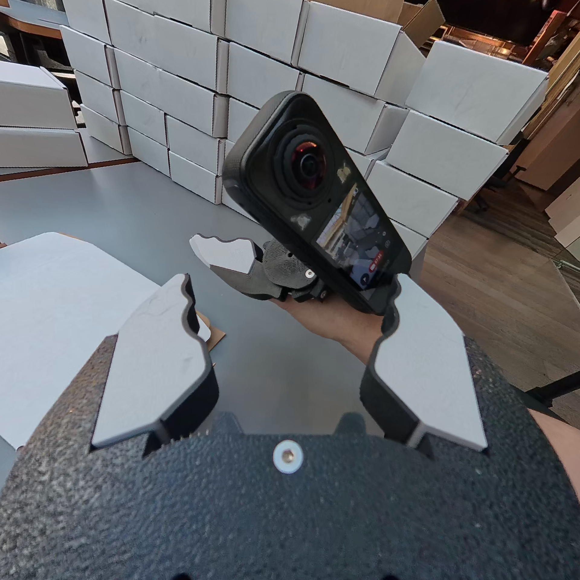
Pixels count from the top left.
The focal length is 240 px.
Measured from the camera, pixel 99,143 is 49.7 centimeters away.
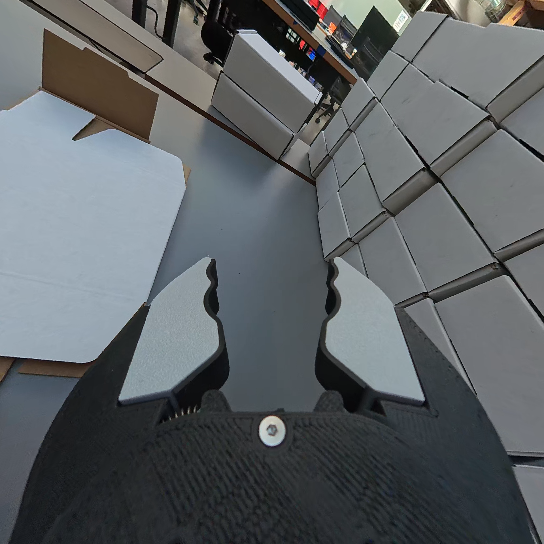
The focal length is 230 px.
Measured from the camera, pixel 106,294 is 16.3 centimeters away.
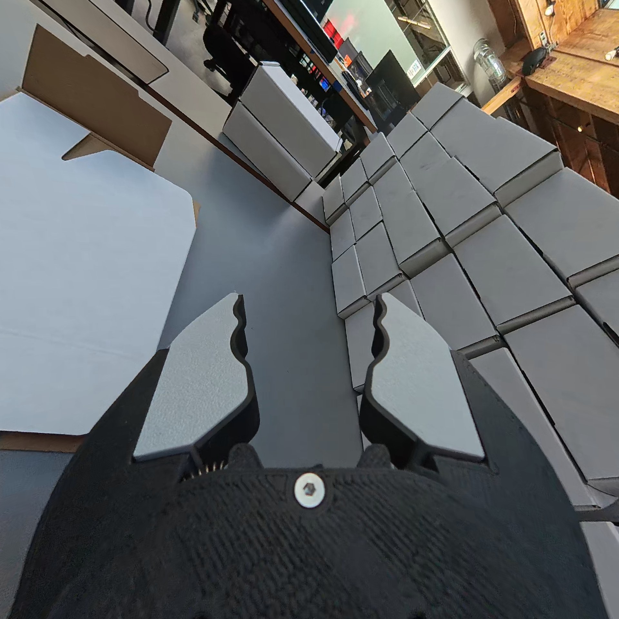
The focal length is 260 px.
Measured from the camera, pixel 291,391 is 25.0 centimeters away.
